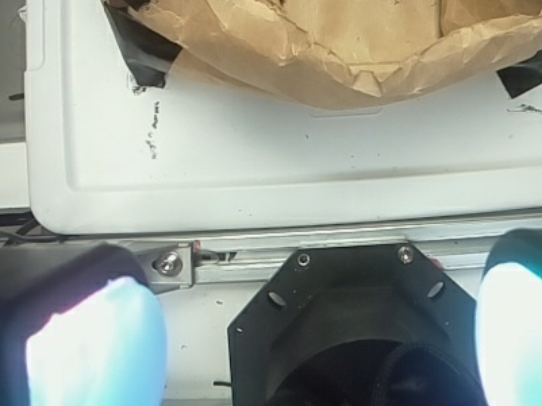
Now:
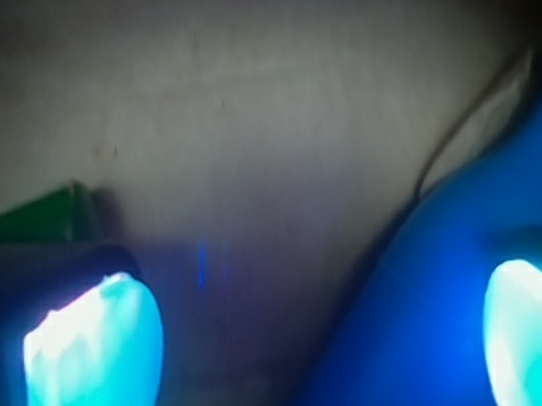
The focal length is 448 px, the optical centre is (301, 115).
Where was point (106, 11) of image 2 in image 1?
out of view
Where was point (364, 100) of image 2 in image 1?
out of view
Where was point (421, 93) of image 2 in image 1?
out of view
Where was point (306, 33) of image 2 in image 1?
out of view
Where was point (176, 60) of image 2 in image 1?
out of view
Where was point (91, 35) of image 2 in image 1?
out of view
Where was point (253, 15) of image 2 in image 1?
out of view
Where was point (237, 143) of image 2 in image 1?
out of view
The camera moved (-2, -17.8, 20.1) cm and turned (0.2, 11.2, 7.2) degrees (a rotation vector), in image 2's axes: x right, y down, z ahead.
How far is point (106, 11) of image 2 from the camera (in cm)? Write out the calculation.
In image 1: out of view, so can't triangulate
Depth by eye ≈ 8.3 cm
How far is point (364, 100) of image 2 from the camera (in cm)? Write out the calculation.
In image 1: out of view, so can't triangulate
Depth by eye ≈ 9.6 cm
